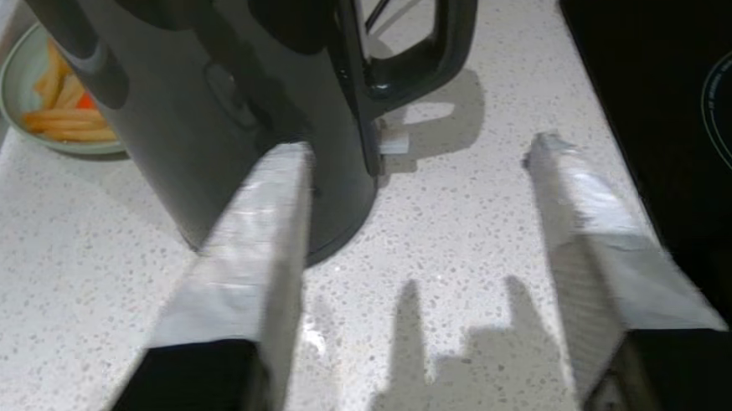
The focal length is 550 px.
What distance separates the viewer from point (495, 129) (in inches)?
15.90

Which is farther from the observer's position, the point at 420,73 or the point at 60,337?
the point at 60,337

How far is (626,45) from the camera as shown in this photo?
1.425ft

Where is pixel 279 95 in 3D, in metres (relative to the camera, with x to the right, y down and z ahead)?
(-0.035, -0.045, 0.224)

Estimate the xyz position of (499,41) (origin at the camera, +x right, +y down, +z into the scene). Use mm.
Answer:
(114, -139, 453)

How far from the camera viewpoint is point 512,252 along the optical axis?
1.143ft

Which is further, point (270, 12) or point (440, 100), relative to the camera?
point (440, 100)

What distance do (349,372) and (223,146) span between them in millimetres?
155

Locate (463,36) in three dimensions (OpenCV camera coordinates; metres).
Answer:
(0.043, -0.073, 0.231)

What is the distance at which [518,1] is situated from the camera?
0.477 m

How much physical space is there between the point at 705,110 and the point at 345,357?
0.315 meters

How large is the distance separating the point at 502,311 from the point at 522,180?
9.9 cm

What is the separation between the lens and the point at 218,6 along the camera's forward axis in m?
0.182

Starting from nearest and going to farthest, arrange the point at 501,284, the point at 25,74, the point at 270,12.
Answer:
the point at 270,12 → the point at 501,284 → the point at 25,74

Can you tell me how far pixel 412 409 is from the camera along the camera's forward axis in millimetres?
303

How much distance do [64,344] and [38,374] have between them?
0.021 metres

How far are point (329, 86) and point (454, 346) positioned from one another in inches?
6.75

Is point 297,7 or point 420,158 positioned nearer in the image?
point 297,7

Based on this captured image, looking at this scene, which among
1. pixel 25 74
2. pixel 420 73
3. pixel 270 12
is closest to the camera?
pixel 270 12

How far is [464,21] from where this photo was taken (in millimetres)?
223

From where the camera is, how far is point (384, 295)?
341 millimetres

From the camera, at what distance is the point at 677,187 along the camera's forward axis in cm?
35.9

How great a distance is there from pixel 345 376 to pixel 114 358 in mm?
142
